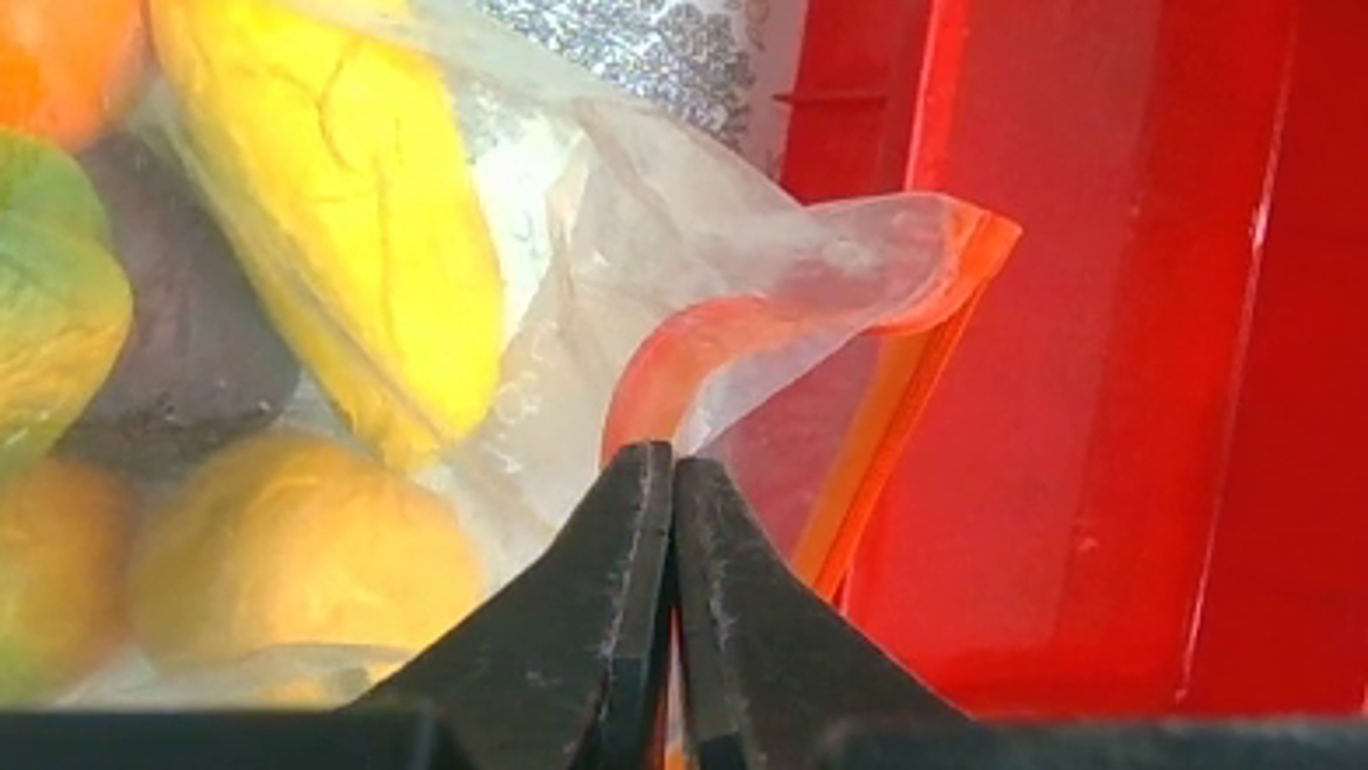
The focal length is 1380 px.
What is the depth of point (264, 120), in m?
0.249
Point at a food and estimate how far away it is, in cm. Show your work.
Pixel: (327, 134)
Edge pixels: (215, 213), (454, 105)
Size in pixels = √((454 − 215)² + (213 − 105)²) = 262 px
Real size ≈ 5.1 cm
Distance from the camera = focal length × real size / size in pixels = 1380 × 5.1 / 262 = 26.9 cm
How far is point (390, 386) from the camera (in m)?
0.271
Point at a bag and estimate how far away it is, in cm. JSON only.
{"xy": [124, 299], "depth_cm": 23.3}
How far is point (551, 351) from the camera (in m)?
0.289
